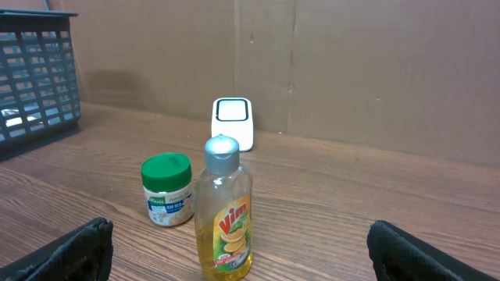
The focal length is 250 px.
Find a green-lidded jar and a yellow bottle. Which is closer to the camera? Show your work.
Green-lidded jar: pixel (166, 168), depth ≈ 33.4 cm
Yellow bottle: pixel (223, 188), depth ≈ 22.8 cm
Depths: 22.8 < 33.4
Closer to the camera: yellow bottle
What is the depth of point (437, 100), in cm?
49.6
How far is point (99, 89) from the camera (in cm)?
88.7
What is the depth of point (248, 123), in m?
0.551
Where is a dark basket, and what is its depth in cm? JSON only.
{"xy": [39, 85], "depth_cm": 53.0}
